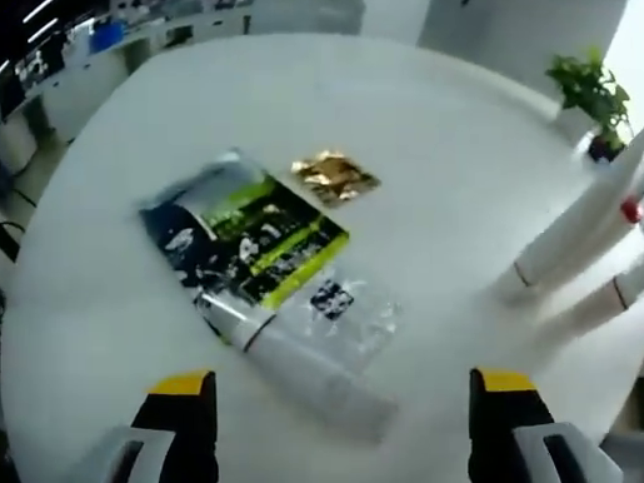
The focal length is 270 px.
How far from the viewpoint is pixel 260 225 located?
0.644 ft

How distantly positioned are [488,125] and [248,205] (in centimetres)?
44.4

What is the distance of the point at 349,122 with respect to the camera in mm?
307

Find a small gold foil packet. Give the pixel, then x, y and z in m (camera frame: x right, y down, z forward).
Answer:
(333, 177), at (0.010, -0.059, 0.239)

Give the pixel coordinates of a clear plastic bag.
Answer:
[352, 309]

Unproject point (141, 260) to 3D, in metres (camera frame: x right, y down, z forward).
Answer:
(-0.141, 0.012, 0.172)

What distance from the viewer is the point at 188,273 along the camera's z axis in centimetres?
16.8

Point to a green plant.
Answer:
(589, 93)

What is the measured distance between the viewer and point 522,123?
1.509 feet

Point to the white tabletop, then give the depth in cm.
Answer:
[447, 139], 31.6 cm

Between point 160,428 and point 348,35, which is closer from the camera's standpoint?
point 160,428

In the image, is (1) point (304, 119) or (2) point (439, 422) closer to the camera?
(2) point (439, 422)

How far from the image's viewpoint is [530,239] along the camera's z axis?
0.23 metres

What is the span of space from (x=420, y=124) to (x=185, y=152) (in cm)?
30.3

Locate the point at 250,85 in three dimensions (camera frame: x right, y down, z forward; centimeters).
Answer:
(-11.6, -25.2, 36.4)

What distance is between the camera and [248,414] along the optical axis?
12.2 cm

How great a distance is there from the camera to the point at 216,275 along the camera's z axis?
0.556ft

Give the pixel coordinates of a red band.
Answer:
[630,212]

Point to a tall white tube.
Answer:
(578, 222)

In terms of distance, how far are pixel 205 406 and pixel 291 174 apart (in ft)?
0.66

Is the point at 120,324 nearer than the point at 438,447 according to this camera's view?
No

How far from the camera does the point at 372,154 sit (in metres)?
0.27

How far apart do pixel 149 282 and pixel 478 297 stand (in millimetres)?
250
